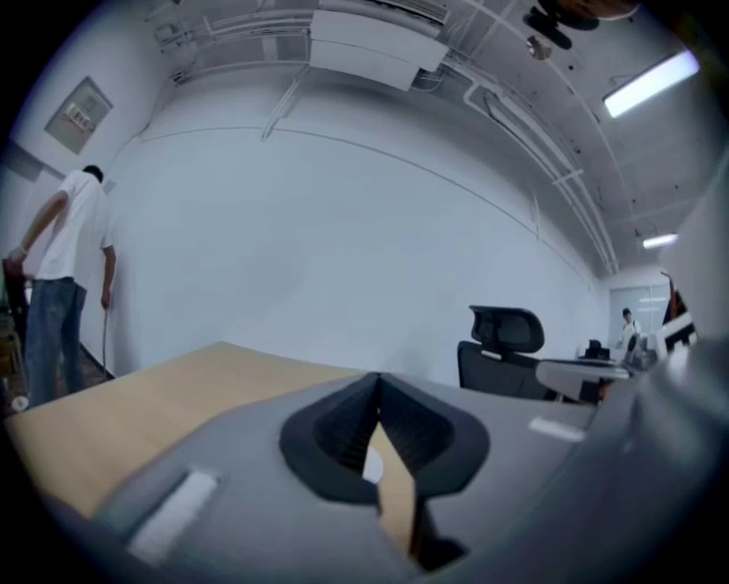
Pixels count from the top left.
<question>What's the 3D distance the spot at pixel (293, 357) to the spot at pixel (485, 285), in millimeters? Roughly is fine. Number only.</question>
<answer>1337</answer>
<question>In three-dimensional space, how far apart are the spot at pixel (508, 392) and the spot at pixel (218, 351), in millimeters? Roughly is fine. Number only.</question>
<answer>1176</answer>
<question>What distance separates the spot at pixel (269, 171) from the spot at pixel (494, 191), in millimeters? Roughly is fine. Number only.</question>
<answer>1840</answer>
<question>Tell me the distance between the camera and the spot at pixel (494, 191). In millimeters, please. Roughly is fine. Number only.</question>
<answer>1258</answer>
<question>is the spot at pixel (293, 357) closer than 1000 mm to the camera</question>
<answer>Yes.</answer>
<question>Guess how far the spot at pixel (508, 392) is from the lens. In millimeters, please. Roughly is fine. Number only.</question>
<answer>493</answer>
